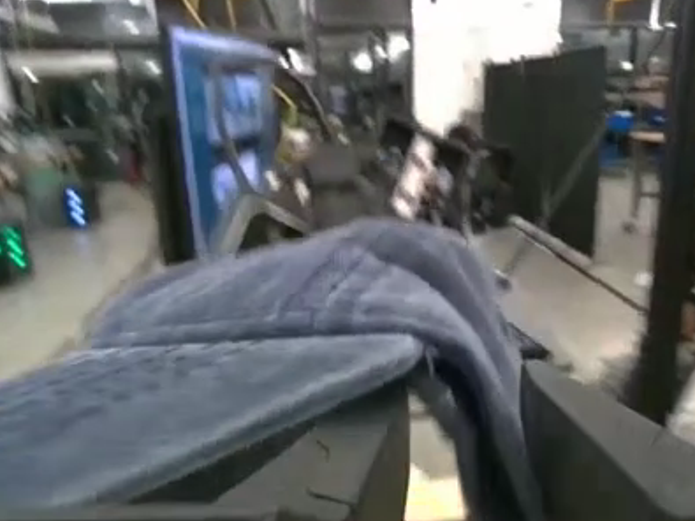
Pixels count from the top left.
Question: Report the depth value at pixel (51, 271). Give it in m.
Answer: 5.44

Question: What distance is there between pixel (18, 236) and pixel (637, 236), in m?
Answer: 5.34

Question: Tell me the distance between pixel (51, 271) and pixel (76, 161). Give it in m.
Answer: 1.09

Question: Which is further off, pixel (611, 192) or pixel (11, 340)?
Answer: pixel (611, 192)

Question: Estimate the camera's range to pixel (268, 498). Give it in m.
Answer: 0.06

